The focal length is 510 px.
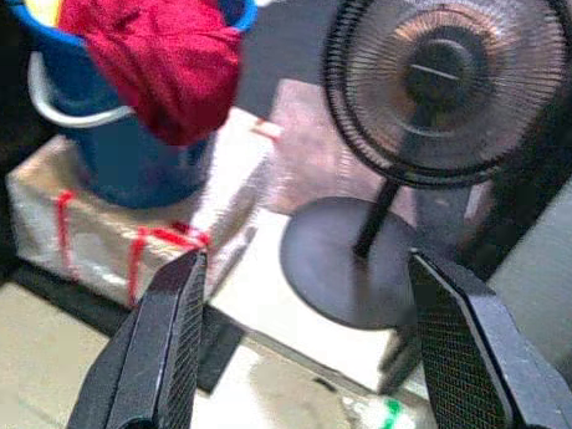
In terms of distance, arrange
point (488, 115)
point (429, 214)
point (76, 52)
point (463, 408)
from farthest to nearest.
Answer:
1. point (429, 214)
2. point (488, 115)
3. point (76, 52)
4. point (463, 408)

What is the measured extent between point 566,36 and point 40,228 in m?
0.793

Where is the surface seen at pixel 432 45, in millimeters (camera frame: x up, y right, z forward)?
(230, 198, 692)

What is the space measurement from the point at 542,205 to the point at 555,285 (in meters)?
0.103

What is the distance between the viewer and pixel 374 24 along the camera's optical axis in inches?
28.65

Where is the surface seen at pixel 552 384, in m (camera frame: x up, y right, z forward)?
(-0.024, 0.038, 0.074)

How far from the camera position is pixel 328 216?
44.38 inches

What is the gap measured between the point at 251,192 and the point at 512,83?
0.452 m

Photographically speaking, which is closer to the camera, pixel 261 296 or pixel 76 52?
pixel 76 52

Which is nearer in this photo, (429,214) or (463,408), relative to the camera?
(463,408)

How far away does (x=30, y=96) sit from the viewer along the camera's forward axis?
0.775 metres

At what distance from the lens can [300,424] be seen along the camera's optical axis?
86.4 cm

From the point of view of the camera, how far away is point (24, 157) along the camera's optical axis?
2.681ft

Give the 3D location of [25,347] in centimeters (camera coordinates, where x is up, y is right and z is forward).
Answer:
(-23.0, -45.0, 85.4)

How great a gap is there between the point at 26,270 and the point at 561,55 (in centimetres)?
92.2

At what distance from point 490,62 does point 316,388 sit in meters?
0.602

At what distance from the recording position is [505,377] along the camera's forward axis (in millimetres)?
75

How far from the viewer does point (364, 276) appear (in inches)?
40.41

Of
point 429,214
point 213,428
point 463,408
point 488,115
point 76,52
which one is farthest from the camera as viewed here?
point 429,214

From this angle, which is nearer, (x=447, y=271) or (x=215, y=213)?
(x=447, y=271)

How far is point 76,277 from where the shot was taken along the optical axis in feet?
2.728

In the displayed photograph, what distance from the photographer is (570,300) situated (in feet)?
1.928

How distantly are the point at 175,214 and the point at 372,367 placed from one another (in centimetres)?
44.3
